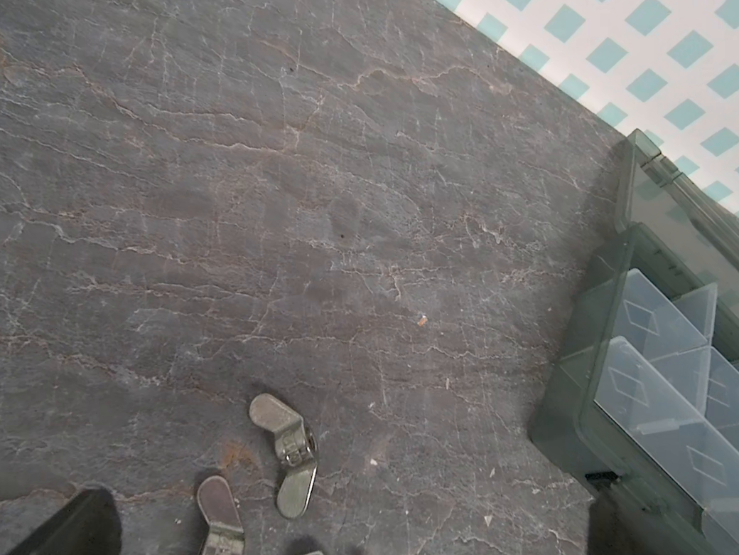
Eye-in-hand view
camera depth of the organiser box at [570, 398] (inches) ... 11.9
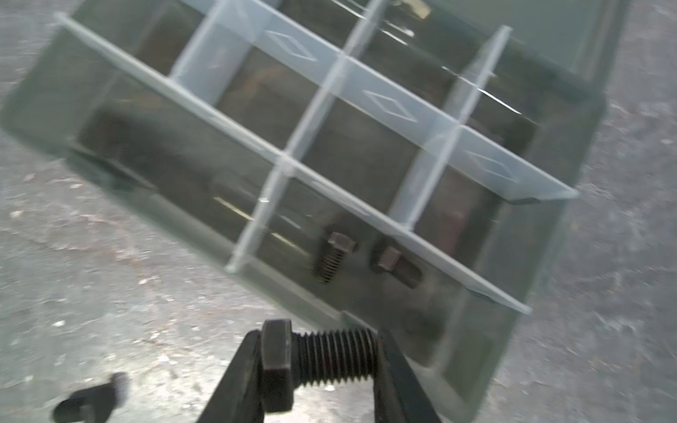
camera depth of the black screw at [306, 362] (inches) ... 3.6
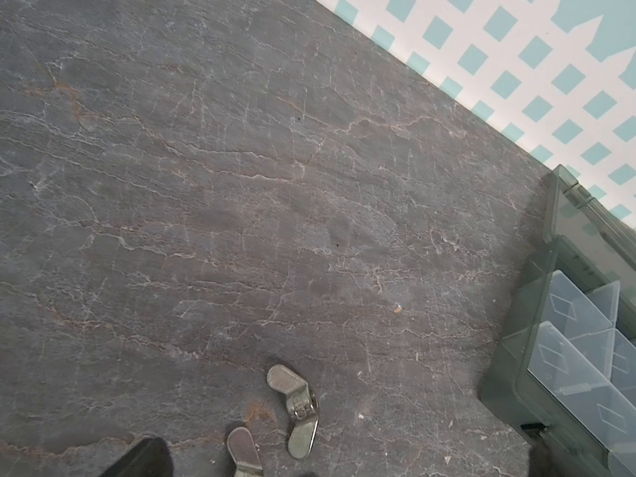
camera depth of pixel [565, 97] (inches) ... 19.5
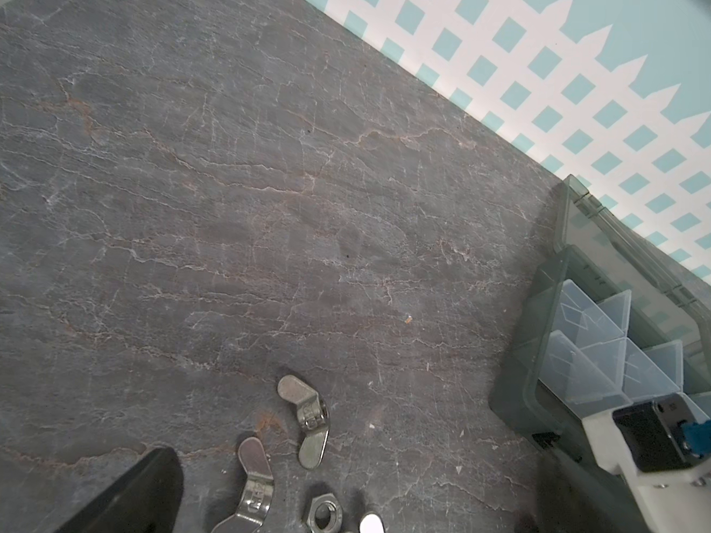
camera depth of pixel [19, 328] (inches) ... 7.8
